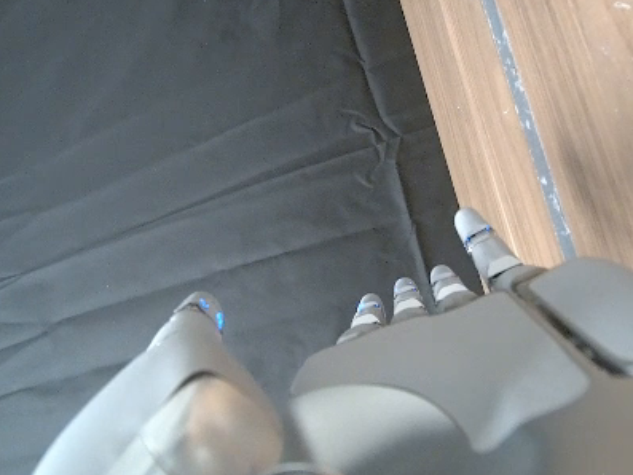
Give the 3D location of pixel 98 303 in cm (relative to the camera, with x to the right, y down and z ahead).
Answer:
(-32.2, 9.0, 56.3)

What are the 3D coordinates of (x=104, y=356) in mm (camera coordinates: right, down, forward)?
(-304, 158, 549)

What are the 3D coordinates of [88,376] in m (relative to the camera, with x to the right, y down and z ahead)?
(-0.327, 0.185, 0.551)

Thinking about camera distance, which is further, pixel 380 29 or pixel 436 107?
pixel 380 29

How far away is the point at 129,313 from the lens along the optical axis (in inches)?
21.63

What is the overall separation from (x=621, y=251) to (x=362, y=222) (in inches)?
13.19

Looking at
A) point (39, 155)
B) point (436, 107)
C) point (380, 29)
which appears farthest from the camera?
point (39, 155)

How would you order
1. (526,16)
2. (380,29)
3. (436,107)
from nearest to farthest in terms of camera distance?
(526,16) → (436,107) → (380,29)

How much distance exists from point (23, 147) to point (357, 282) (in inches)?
23.42

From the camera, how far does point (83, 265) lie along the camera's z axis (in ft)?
1.893

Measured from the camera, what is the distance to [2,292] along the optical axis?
60.5cm

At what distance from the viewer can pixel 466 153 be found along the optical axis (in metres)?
0.378

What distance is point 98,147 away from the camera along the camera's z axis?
599mm

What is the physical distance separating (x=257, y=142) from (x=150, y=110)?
0.189m

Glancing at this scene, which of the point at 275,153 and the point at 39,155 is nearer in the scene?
the point at 275,153

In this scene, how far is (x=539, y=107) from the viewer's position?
0.205 m

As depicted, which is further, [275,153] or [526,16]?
[275,153]

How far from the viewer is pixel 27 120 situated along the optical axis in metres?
0.639

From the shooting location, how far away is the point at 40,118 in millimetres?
633

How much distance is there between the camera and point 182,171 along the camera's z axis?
55.8 centimetres

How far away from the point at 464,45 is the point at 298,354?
388 millimetres

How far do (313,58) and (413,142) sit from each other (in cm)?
19.4

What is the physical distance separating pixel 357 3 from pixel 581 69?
1.460 ft
